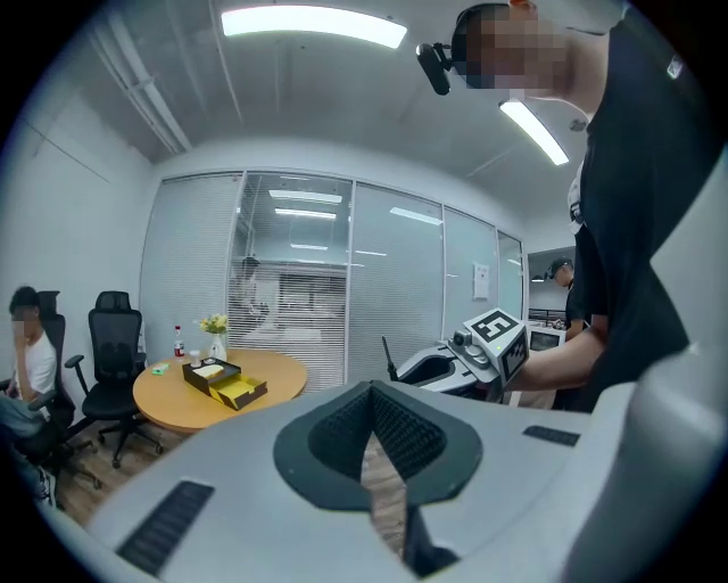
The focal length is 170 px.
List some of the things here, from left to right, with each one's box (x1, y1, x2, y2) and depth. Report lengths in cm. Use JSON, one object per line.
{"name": "yellow and black box", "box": [182, 359, 267, 410], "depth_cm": 61.7}
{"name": "white flower vase", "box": [208, 334, 228, 361], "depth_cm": 78.0}

